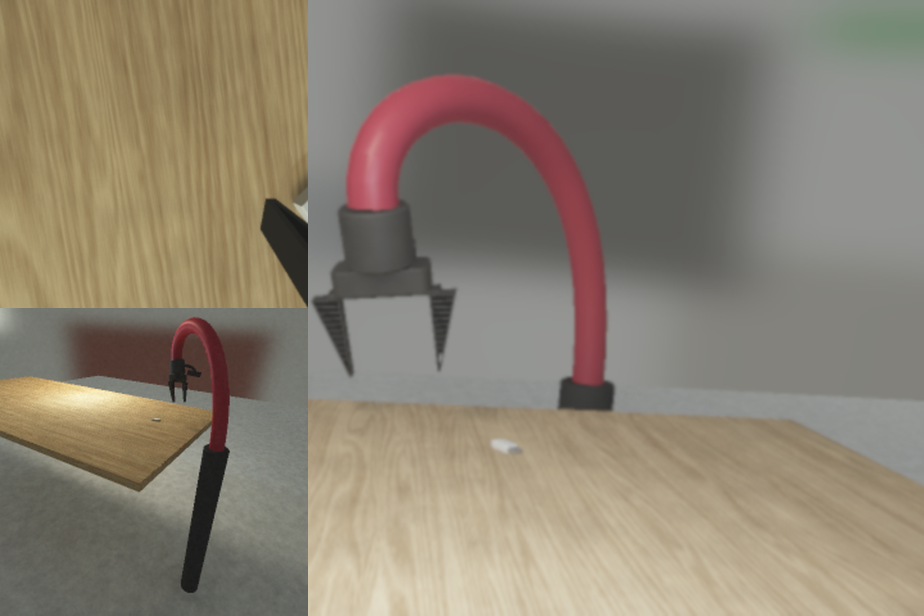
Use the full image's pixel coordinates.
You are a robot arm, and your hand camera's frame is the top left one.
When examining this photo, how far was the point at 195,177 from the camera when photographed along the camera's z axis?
219mm

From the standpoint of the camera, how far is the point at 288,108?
0.229m

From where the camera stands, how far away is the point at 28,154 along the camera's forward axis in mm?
189

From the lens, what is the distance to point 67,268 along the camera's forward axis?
0.677ft

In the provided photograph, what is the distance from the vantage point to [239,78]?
21.7 centimetres

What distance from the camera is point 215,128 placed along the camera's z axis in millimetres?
218

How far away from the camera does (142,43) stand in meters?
0.196
